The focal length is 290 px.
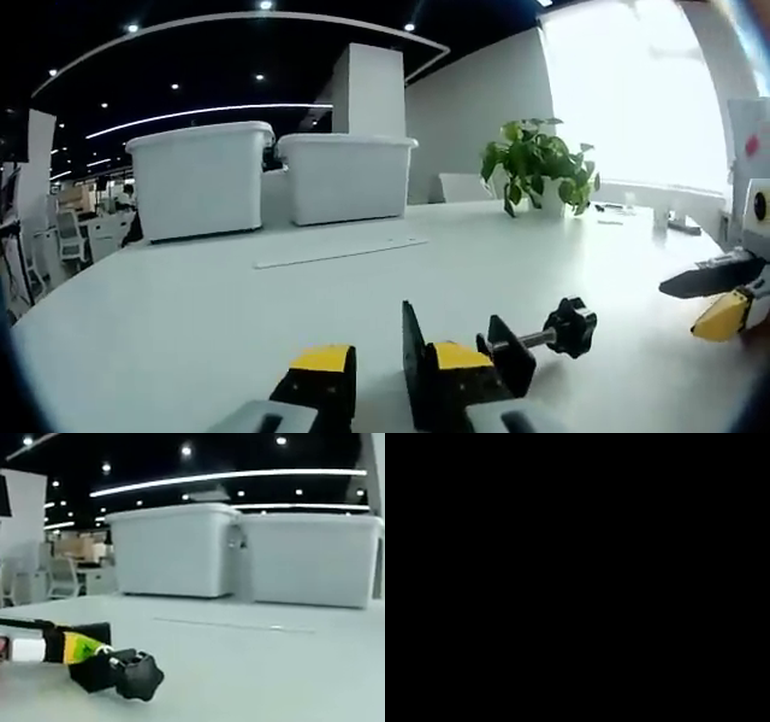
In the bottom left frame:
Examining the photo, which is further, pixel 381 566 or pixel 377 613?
pixel 381 566

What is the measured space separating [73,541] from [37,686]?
3.981 metres

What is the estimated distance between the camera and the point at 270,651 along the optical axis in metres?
0.360

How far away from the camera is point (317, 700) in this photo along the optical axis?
0.219 m

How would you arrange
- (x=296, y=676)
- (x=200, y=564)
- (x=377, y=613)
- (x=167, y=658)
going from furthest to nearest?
(x=200, y=564)
(x=377, y=613)
(x=167, y=658)
(x=296, y=676)

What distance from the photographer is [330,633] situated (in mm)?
451

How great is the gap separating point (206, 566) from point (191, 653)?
511 millimetres

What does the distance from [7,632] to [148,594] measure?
29.93 inches

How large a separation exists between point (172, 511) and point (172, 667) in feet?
2.062

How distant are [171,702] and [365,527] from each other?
0.664 metres

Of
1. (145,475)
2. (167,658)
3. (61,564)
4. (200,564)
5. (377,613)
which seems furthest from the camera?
(145,475)

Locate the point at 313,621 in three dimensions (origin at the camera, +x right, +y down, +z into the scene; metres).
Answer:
(0.243, 0.084, 0.549)

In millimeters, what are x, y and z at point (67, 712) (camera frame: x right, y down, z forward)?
(-95, 103, 192)

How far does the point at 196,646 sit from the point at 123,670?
19.1cm

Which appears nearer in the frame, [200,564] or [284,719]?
[284,719]

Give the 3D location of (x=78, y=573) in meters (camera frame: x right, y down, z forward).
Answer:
(-1.369, -0.055, 3.356)

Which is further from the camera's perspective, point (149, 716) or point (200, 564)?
point (200, 564)

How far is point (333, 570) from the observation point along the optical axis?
708mm

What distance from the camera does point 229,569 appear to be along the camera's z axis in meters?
0.930

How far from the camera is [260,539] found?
2.549ft

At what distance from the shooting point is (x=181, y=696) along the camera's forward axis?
236mm

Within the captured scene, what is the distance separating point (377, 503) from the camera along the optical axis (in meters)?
2.435

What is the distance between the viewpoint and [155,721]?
0.191 metres
